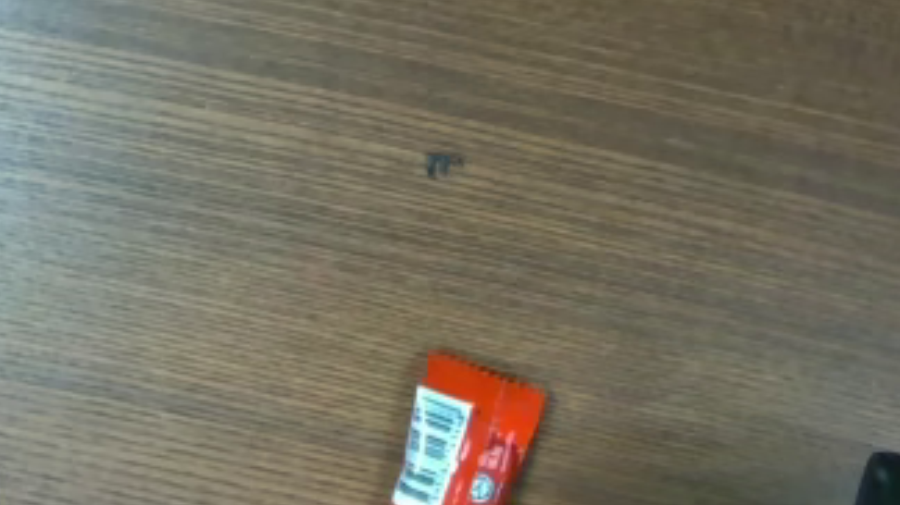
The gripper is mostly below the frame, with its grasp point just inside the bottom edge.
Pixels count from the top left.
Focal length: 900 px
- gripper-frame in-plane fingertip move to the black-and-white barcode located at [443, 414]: 0.006 m to the right and 0.095 m down
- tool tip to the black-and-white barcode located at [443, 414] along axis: 0.126 m
